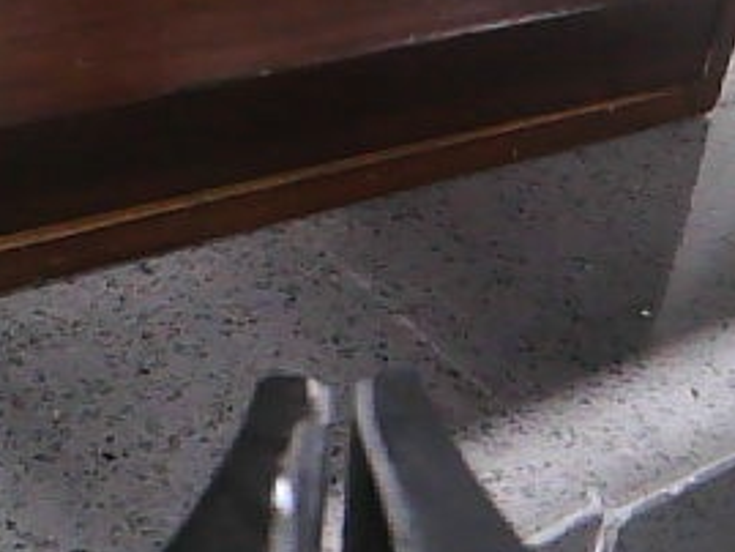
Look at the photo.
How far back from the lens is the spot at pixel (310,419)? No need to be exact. Somewhere near 10 cm.
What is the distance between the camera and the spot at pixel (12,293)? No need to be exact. 32 cm from the camera.
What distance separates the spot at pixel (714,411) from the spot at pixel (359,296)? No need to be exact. 9 cm
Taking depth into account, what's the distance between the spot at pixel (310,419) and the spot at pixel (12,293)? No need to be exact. The distance is about 23 cm.
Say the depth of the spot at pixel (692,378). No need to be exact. I'd estimate 34 cm.
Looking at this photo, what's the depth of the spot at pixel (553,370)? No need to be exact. Roughly 33 cm from the viewpoint.
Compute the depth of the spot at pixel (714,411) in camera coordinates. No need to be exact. Around 33 cm.
